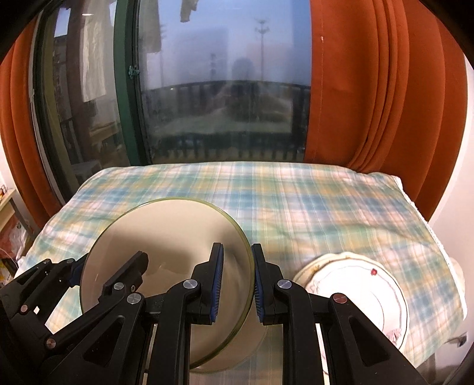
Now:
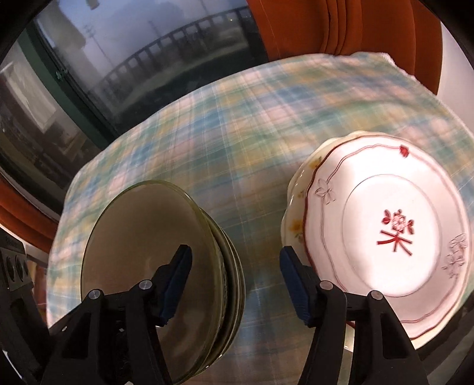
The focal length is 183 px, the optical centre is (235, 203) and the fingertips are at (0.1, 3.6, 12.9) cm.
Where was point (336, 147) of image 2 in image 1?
[330, 262]
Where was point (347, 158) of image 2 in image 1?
[335, 270]
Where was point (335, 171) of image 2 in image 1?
[325, 276]
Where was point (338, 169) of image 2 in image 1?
[327, 275]
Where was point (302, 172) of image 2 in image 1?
[304, 272]
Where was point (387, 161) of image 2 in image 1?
[360, 276]
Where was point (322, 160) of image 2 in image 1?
[319, 268]
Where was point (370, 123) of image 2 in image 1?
[360, 244]
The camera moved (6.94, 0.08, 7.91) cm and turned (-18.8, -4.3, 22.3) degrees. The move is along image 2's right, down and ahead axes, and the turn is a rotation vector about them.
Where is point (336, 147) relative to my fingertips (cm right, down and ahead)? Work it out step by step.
Same point in image 1: (330, 262)
Lens distortion: too large to triangulate
Estimated depth: about 14.1 cm
Right of the camera: about 9.1 cm
Down from the camera: about -5.0 cm
From the fingertips = (right, down, depth) - fingertips = (9.1, -5.0, 14.1) - (0.1, 3.6, 12.9) = (9.0, -8.6, 1.2) cm
Between the fingers? no
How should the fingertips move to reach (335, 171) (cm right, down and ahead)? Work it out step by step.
Same point in image 1: (325, 276)
Lens distortion: too large to triangulate
Estimated depth: about 13.4 cm
Right of the camera: about 8.3 cm
Down from the camera: about -2.7 cm
From the fingertips = (right, down, depth) - fingertips = (8.3, -2.7, 13.4) - (0.1, 3.6, 12.9) = (8.2, -6.3, 0.5) cm
Between the fingers? no
